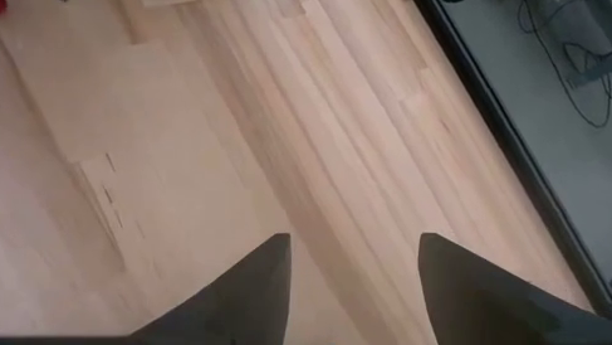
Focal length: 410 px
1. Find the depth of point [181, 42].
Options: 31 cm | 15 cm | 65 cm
31 cm
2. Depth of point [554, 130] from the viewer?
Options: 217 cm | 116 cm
217 cm
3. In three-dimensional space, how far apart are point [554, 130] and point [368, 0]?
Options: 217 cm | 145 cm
217 cm
